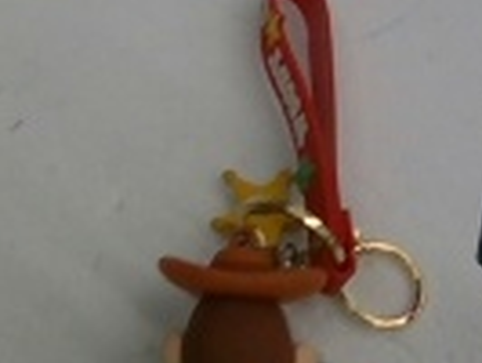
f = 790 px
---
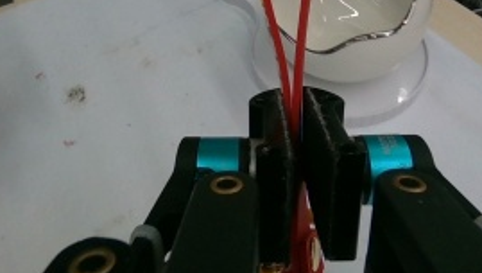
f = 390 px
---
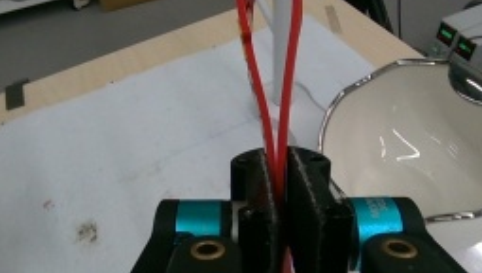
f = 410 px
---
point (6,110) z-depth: 47.2 cm
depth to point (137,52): 53.6 cm
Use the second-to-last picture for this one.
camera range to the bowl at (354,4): 35.7 cm
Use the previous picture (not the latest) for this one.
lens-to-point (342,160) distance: 7.7 cm
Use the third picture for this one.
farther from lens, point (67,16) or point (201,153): point (67,16)
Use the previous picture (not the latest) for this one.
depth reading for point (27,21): 44.4 cm
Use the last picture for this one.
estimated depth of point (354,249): 8.0 cm
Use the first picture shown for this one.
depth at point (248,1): 26.9 cm
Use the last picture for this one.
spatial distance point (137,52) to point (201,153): 21.6 cm
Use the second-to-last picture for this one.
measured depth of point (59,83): 38.5 cm
